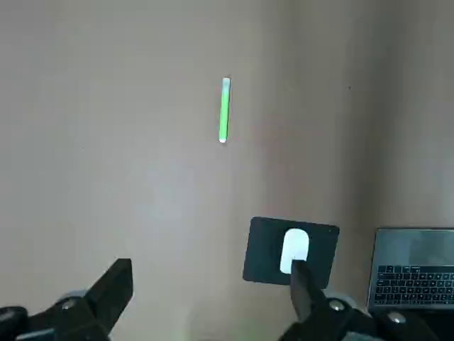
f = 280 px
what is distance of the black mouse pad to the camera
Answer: roughly 65.3 cm
